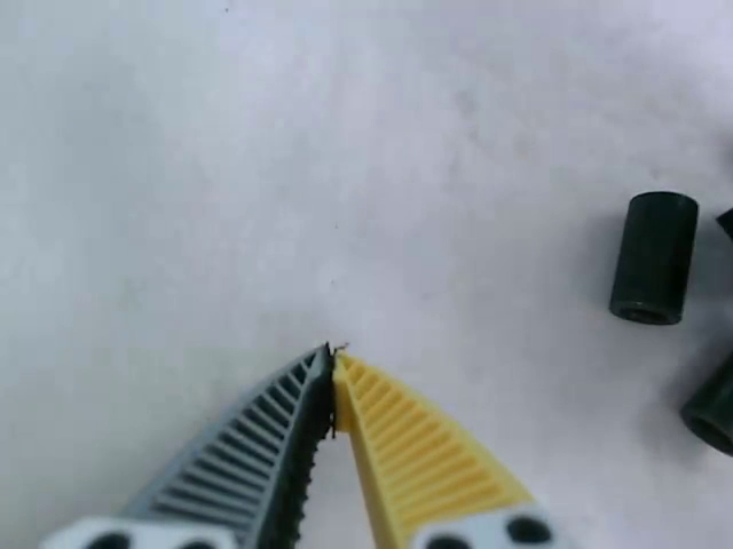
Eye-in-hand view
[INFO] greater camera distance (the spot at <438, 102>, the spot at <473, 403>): the spot at <438, 102>
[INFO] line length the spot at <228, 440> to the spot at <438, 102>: 14 centimeters
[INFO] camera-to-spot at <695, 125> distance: 17 centimeters
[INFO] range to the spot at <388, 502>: 9 centimeters
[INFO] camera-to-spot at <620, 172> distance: 17 centimeters
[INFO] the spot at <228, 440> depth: 10 centimeters
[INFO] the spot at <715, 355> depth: 16 centimeters
